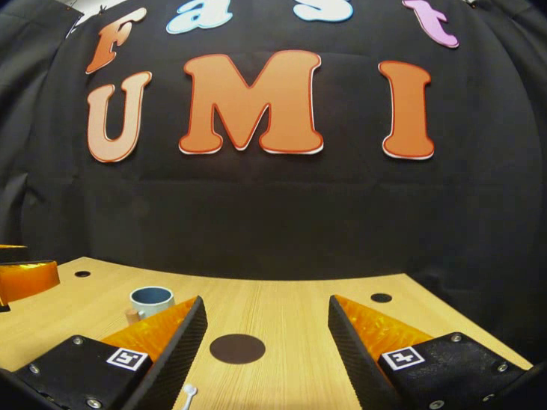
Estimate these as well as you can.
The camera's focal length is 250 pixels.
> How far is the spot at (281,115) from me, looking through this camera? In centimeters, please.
~52.8 cm.
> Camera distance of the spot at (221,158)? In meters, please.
~0.572 m.
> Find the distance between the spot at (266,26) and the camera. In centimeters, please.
~49.3 cm.
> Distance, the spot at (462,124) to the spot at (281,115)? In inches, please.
~19.9 in.
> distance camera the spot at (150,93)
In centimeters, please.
~56.0 cm.
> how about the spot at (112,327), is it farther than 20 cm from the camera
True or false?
True.
